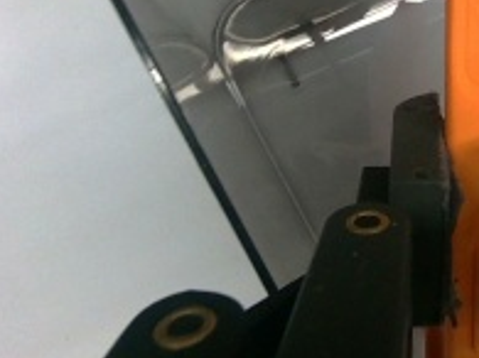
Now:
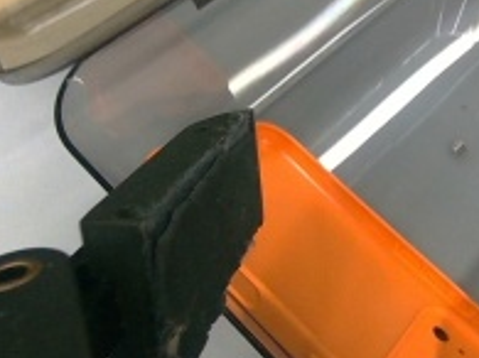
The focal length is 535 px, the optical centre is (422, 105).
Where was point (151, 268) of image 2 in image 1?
on the gripper
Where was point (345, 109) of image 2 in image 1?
out of view
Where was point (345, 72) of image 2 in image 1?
out of view
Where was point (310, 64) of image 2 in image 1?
out of view
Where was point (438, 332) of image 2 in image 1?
out of view
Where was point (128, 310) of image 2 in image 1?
on the gripper
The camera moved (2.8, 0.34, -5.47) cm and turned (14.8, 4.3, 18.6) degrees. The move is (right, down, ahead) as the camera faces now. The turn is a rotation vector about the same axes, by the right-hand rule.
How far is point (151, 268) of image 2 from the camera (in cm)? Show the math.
Same point in image 1: it moves with the camera, so can't triangulate
Estimated depth ~ 6.3 cm
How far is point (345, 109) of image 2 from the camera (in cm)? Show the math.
Same point in image 1: out of view, so can't triangulate
Estimated depth ~ 26.2 cm
